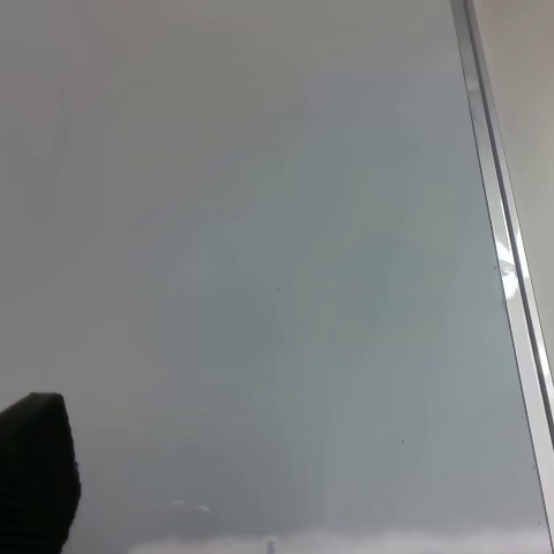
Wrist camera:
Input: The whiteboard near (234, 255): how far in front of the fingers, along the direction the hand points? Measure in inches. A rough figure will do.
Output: About 11 inches along the axis.
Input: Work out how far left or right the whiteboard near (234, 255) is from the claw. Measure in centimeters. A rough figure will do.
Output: Roughly 7 centimeters left.
